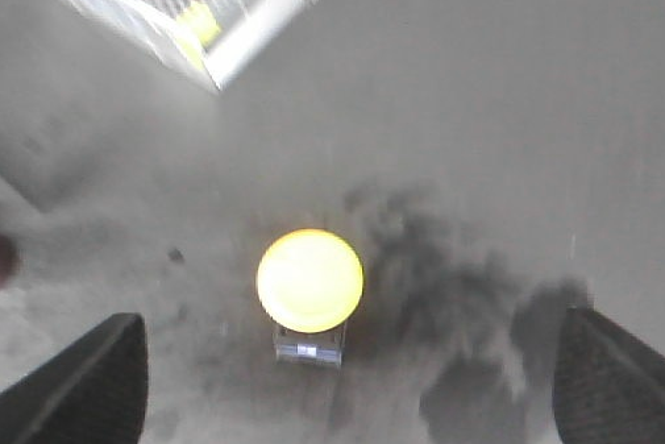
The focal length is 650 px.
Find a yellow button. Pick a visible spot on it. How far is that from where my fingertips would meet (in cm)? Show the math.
Where the fingertips would meet: at (349, 359), depth ≈ 12.0 cm
Yellow button: at (310, 277), depth ≈ 24.2 cm
Forward = object depth - fingertip depth = 24.2 - 12.0 = 12.2 cm
Right of the fingertips ≈ -1.5 cm
Down from the fingertips ≈ 0.0 cm
Distance = √(forward² + right² + down²) = √(12.2² + (-1.5)² + 0.0²) = 12.3 cm
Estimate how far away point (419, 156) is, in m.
0.35
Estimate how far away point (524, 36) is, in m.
0.38
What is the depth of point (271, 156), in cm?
34.7
